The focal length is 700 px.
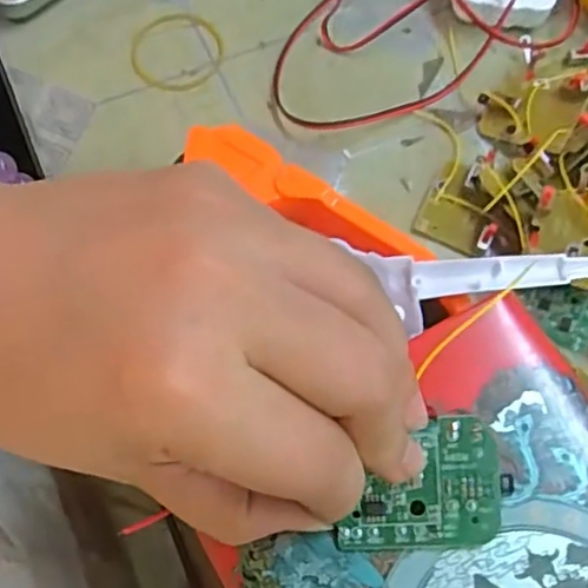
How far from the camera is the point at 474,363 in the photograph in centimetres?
20.3

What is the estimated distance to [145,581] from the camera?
44.6 centimetres

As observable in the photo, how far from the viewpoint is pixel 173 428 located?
0.127 m

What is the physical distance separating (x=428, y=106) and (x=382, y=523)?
0.242 m

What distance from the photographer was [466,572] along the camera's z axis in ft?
0.583

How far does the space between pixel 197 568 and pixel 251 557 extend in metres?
0.092

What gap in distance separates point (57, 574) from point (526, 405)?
0.230 meters

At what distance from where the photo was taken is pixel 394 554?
0.590ft

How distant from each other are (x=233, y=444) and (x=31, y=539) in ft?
0.757

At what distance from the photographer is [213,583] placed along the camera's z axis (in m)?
0.259

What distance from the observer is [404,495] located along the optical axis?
0.180 meters

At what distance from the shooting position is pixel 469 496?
0.180 m

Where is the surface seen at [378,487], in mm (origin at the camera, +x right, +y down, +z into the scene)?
(22, 51, 180)

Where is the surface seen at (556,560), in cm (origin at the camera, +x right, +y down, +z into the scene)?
(6.9, 7.0, 17.9)

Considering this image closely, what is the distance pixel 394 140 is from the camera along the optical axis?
0.355 meters

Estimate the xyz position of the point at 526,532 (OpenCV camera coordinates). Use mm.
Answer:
(62, 64, 182)
